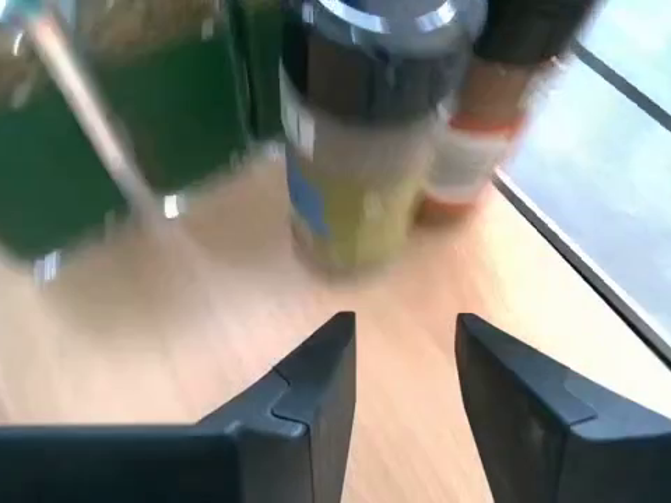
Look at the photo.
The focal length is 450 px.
**Question:** Identify whichever of the spot at pixel 585,193 and the spot at pixel 610,352 lies farther from the camera.
**Answer:** The spot at pixel 585,193.

**Question:** Identify whichever of the spot at pixel 248,361 and the spot at pixel 32,83 lies farther from the camera.
**Answer:** The spot at pixel 248,361.

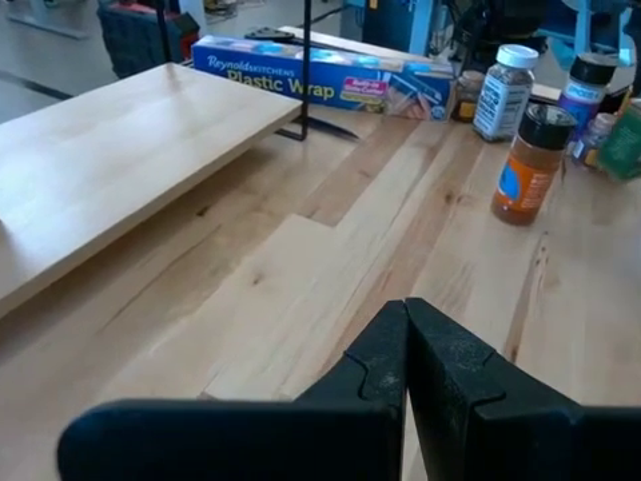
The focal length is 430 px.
**Question:** Identify whichever of the spot at pixel 458,420 and the spot at pixel 470,319 lies farther from the camera.
**Answer:** The spot at pixel 470,319.

**Question:** Identify whichever of the spot at pixel 494,58 and the spot at pixel 92,23 lies farther from the camera.
**Answer:** The spot at pixel 92,23.

